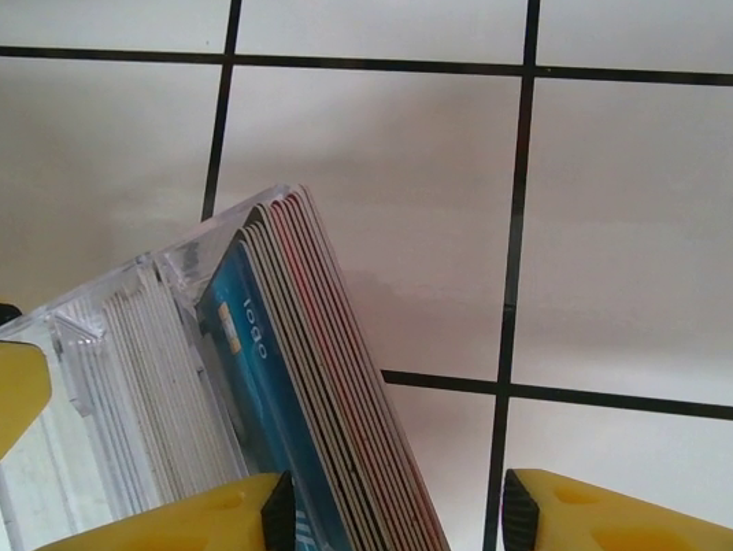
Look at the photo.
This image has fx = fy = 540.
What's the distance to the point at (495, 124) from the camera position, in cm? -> 17.1 centimetres
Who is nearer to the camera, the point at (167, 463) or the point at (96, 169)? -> the point at (167, 463)
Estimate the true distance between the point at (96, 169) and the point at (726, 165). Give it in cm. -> 20.3 centimetres
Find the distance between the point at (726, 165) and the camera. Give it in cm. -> 15.9 centimetres
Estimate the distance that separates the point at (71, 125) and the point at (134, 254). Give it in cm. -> 5.3 centimetres
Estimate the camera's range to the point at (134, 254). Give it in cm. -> 18.3 centimetres
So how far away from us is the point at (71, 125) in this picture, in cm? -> 19.3 centimetres
